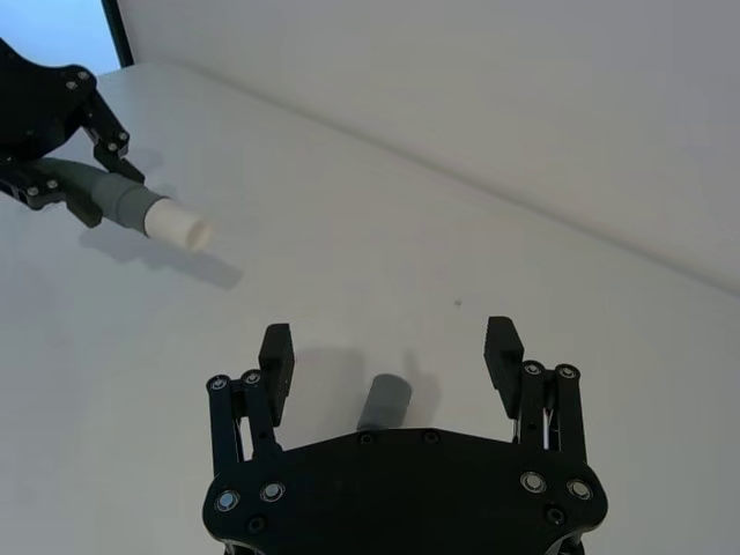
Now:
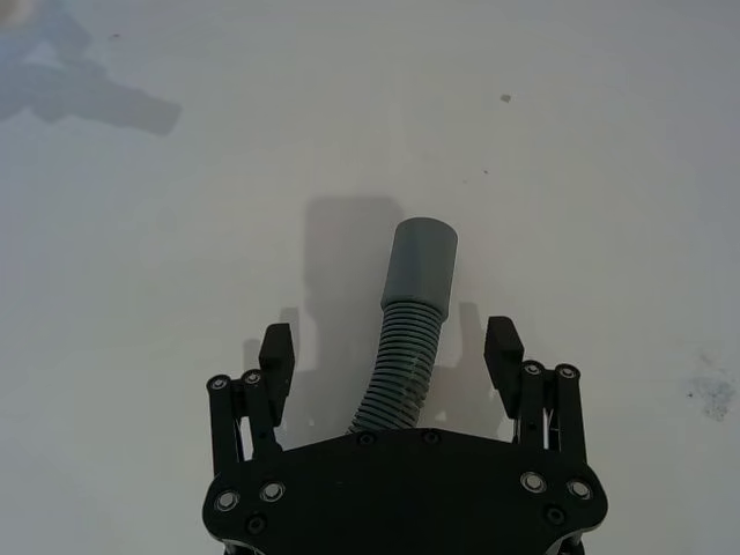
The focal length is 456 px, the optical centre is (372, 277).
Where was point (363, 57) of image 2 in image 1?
[372, 266]
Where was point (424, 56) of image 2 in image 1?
[411, 272]
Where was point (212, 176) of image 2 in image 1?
[262, 329]
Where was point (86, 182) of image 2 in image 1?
[178, 318]
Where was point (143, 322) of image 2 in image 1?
[202, 419]
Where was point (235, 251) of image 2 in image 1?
hidden
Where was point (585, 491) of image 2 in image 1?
on the gripper
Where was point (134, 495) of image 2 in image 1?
[176, 537]
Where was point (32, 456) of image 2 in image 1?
[113, 499]
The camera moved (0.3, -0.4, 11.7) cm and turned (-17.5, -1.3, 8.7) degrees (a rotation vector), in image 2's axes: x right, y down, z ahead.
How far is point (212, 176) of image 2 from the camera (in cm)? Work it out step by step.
Same point in image 1: (262, 329)
Lens distortion: small
With the camera's turn undone = (262, 329) rotated by (17.5, 1.3, -8.7) degrees = (271, 205)
Shift in x = 271 - 212 = 59 px
Pixels from centre = 271 - 372 = -101 px
Depth = (focal length * move right - pixels from centre * move ahead) / shift = (456 * 0.3 - (-101) * 11.7) / 59 = (136.8 - (-1181.7)) / 59 = 1318.5 / 59 = 22.3 cm
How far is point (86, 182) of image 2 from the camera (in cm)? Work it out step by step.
Same point in image 1: (178, 318)
Lens distortion: small
With the camera's turn undone = (178, 318) rotated by (17.5, 1.3, -8.7) degrees = (186, 206)
Shift in x = 186 - 86 = 100 px
Pixels from centre = 186 - 372 = -186 px
Depth = (focal length * move right - pixels from centre * move ahead) / shift = (456 * 0.3 - (-186) * 11.7) / 100 = (136.8 - (-2176.2)) / 100 = 2313 / 100 = 23.1 cm
